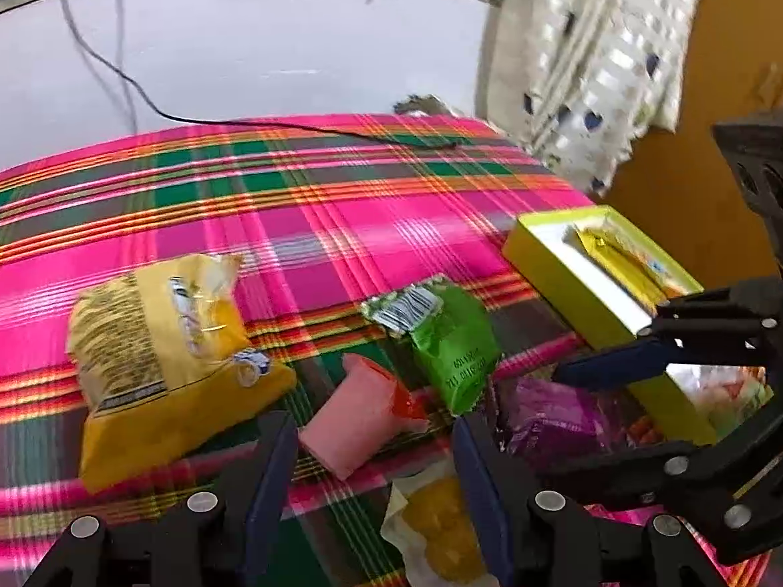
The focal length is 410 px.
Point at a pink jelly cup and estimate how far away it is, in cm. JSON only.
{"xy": [361, 424], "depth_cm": 15.7}
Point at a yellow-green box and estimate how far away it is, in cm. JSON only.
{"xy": [567, 277], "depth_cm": 25.1}
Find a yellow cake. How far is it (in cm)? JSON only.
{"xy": [444, 537], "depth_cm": 14.5}
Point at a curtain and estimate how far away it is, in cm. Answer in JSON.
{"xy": [594, 17], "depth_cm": 54.8}
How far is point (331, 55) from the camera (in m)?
0.590
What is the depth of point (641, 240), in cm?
32.4
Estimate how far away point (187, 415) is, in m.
0.146
